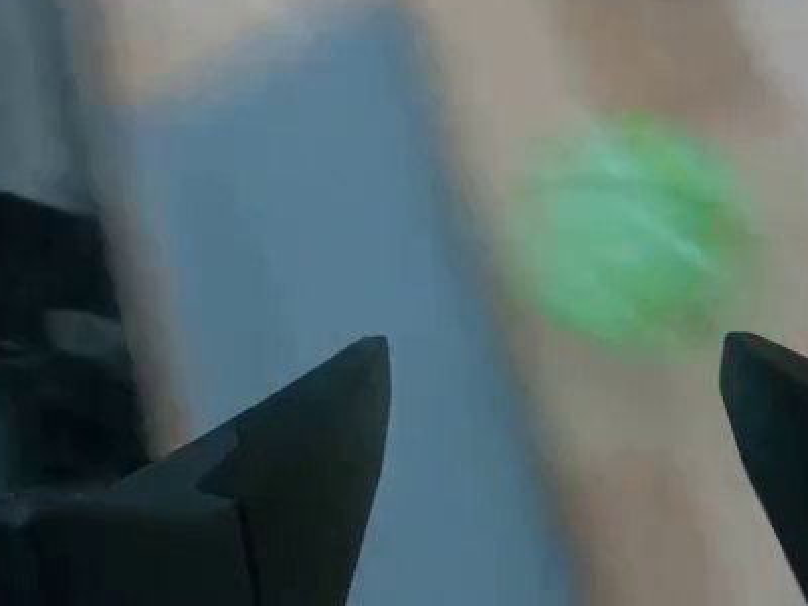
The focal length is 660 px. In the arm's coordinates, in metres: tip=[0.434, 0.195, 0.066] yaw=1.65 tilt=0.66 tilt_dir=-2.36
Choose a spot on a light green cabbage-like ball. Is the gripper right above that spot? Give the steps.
Light green cabbage-like ball: pixel (633, 233)
Where the gripper would land: (656, 347)
Error right in the picture ≈ 0.000 m
Error up in the picture ≈ 0.027 m
Picture right, in the arm's axes = (cos(yaw), sin(yaw)) = (cos(1.65), sin(1.65)) = (-0.079, 0.997)
Picture up, in the arm's axes = (-sin(yaw), cos(yaw)) = (-0.997, -0.079)
Move = error right * picture right + error up * picture up = 0.000 * (-0.079, 0.997) + 0.027 * (-0.997, -0.079) = (-0.027, -0.002) m
Target = tip + move = (0.434, 0.195) + (-0.027, -0.002) = (0.407, 0.193) m
Distance to move = sqrt((-0.027)^2 + (-0.002)^2) = 0.027 m
Lined up (within 0.02 m)? 0.027 >= 0.02, so no
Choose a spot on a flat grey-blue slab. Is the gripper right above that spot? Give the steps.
Flat grey-blue slab: pixel (269, 283)
Where the gripper would land: (656, 347)
Error right in the picture ≈ -0.120 m
Error up in the picture ≈ 0.020 m
Picture right, in the arm's axes = (cos(yaw), sin(yaw)) = (cos(1.65), sin(1.65)) = (-0.079, 0.997)
Picture up, in the arm's axes = (-sin(yaw), cos(yaw)) = (-0.997, -0.079)
Move = error right * picture right + error up * picture up = -0.120 * (-0.079, 0.997) + 0.020 * (-0.997, -0.079) = (-0.010, -0.121) m
Target = tip + move = (0.434, 0.195) + (-0.010, -0.121) = (0.424, 0.074) m
Distance to move = sqrt((-0.010)^2 + (-0.121)^2) = 0.121 m
Lined up (within 0.02 m)? 0.121 >= 0.02, so no
